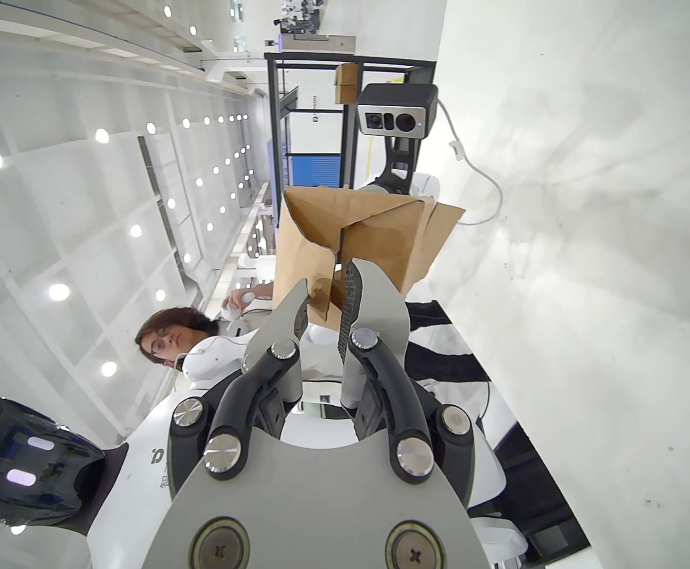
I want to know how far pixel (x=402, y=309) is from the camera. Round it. around 10 cm
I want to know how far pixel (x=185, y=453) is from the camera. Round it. around 6 cm
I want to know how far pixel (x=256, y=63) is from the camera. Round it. around 429 cm
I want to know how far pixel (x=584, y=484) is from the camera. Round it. around 23 cm
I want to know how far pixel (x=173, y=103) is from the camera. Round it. around 433 cm
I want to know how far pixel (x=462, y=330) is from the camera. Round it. around 46 cm
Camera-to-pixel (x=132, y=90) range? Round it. around 358 cm
